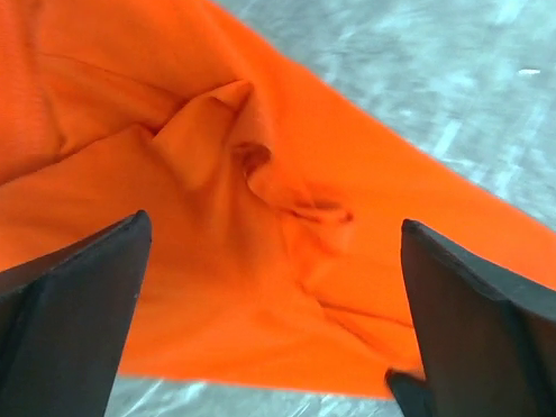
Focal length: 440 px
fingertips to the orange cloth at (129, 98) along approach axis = 8.2 cm
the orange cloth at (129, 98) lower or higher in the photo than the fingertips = higher
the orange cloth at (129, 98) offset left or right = left: 7.4 cm
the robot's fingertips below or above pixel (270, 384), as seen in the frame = above
